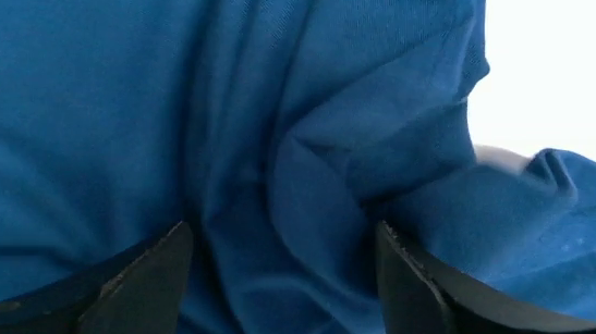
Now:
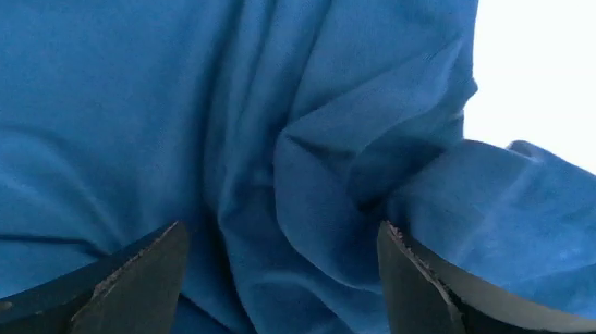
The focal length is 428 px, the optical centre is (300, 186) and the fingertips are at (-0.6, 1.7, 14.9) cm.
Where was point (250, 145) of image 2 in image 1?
[236, 138]
